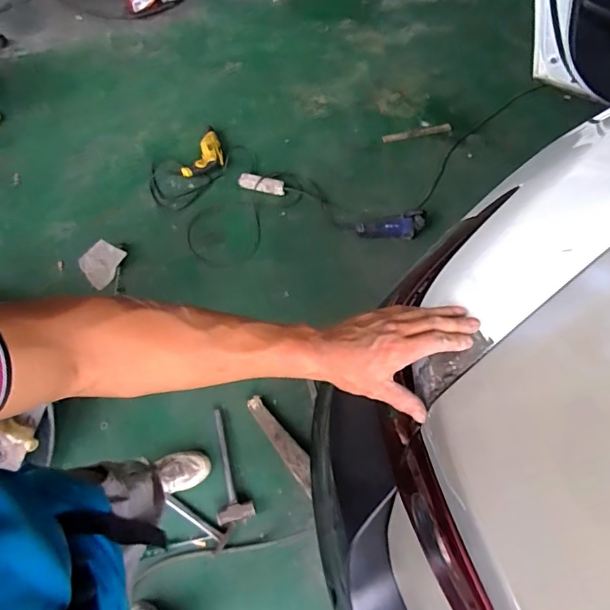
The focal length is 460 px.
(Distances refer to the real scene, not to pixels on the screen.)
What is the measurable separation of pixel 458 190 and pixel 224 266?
1053 mm

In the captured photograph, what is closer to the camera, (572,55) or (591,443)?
(591,443)

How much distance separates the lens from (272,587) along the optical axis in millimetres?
1237

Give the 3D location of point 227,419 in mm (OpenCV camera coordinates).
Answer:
(-240, 355, 1439)

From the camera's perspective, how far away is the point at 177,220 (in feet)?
6.23

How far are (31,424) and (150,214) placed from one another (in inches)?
36.69

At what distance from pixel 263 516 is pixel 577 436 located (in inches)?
43.08

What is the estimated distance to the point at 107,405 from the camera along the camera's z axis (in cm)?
145.5

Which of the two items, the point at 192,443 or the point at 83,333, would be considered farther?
the point at 192,443

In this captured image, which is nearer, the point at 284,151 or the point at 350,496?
the point at 350,496

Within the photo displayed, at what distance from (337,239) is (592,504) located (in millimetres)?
1512

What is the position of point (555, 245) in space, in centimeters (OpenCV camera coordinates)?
(29.2, -6.9, 54.1)

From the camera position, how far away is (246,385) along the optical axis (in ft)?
4.98

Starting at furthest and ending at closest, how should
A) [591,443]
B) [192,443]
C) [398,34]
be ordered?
1. [398,34]
2. [192,443]
3. [591,443]

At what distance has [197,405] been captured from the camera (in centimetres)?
146.3

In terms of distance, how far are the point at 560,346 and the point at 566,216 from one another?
0.637 feet

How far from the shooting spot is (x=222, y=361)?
1.360 feet

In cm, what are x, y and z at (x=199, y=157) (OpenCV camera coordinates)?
(-44.5, -62.4, 196.4)

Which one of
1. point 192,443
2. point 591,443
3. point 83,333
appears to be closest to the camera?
point 83,333

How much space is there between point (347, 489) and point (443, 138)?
179.2cm

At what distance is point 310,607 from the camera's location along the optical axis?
122.0 cm

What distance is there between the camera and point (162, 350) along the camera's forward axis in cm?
38.5

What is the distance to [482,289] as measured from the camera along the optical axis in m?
0.53
